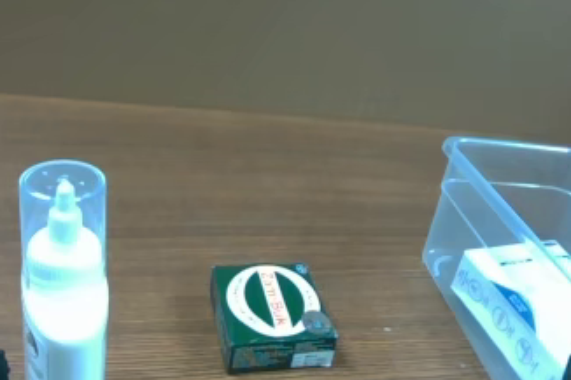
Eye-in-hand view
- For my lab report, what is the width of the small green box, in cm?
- 6.4 cm.
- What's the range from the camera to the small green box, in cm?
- 31.4 cm.
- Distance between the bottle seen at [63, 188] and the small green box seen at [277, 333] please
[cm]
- 15.8 cm.
